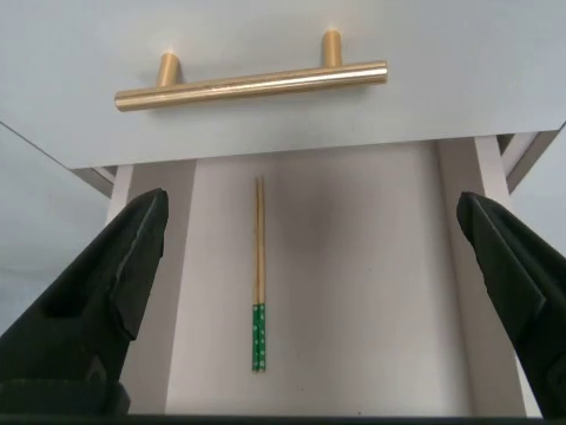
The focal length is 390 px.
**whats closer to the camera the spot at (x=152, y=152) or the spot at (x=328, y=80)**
the spot at (x=328, y=80)

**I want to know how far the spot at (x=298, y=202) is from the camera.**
0.488 m

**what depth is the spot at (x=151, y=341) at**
0.403 m

